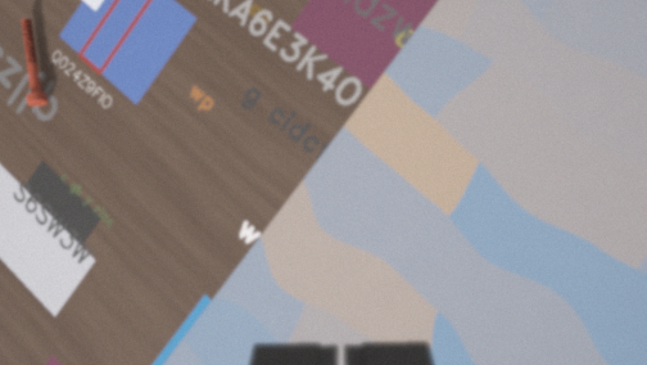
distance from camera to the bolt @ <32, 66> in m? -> roughly 0.211 metres
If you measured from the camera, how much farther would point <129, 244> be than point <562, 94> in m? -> roughly 0.035 metres
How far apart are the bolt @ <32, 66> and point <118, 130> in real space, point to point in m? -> roughly 0.034 metres
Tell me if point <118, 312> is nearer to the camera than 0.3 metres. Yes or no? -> yes
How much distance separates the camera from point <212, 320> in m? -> roughly 0.192 metres
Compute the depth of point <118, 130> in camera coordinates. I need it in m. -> roughly 0.205 metres
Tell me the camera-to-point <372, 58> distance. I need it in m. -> roughly 0.182 metres
